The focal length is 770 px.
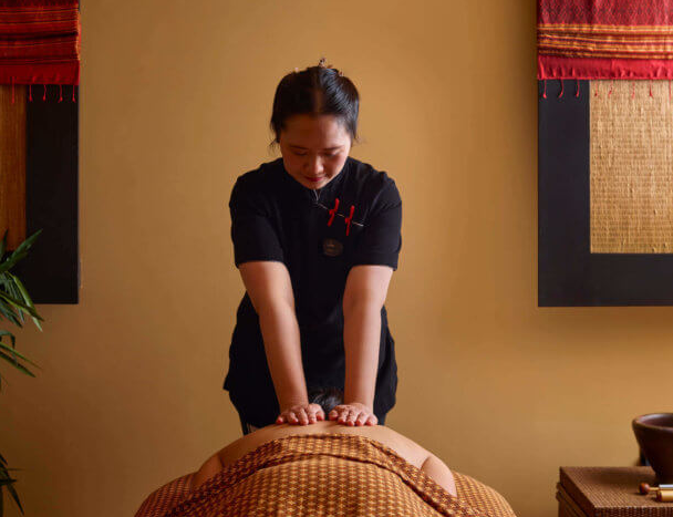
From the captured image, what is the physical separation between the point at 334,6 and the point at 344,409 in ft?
4.75

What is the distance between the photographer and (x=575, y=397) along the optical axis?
258 centimetres

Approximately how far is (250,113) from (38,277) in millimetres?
847

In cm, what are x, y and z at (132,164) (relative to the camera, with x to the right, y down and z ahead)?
(-66, -30, 249)

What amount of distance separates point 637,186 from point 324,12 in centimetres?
113

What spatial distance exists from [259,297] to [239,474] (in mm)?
543

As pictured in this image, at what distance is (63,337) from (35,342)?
9 cm

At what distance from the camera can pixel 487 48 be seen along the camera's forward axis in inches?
99.7

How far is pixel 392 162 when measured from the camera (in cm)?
252

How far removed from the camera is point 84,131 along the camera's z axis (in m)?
2.48

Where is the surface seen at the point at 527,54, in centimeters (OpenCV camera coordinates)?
(62, -66, 254)

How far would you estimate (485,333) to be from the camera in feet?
8.40

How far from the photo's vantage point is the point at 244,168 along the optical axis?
2502 millimetres

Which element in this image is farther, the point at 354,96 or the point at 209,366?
the point at 209,366

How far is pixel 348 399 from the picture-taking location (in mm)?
1732

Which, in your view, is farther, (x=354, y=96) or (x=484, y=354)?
(x=484, y=354)

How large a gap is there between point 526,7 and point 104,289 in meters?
1.65

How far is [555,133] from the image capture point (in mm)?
2419

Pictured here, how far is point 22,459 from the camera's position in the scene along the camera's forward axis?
2.50 metres

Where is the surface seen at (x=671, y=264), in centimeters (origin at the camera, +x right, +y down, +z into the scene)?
(104, 2, 243)

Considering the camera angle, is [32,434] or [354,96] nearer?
[354,96]
